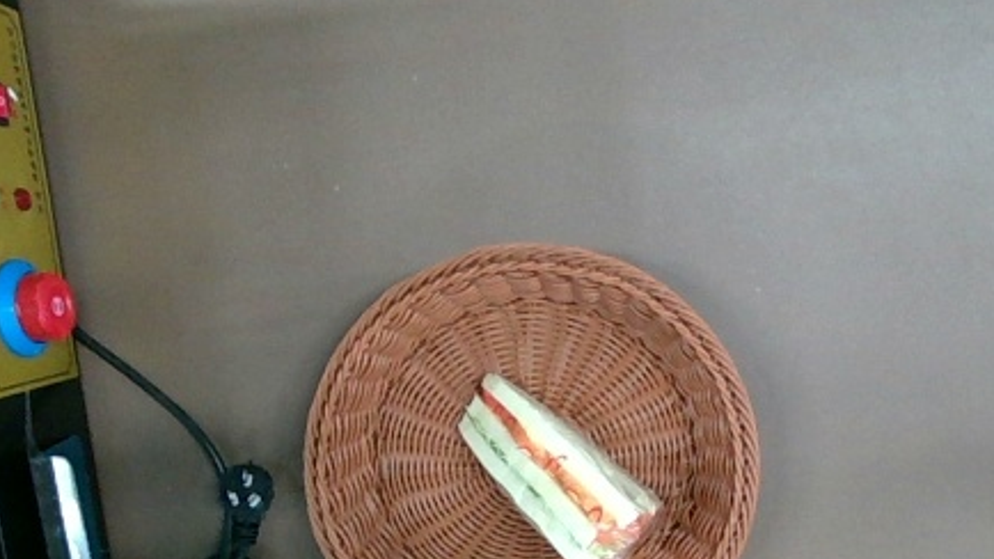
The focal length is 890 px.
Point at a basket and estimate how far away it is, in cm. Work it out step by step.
Position in the image: (388, 553)
Edge pixels: (305, 465), (759, 465)
Span in the image = 759 - 305 = 454 px
True span ≈ 29.1 cm
Depth = focal length × true span / span in the image = 890 × 29.1 / 454 = 57.0 cm
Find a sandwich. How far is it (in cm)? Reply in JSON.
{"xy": [559, 477], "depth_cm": 52.6}
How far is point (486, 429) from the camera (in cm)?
56.9
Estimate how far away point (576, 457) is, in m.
0.531
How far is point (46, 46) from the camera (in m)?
0.566
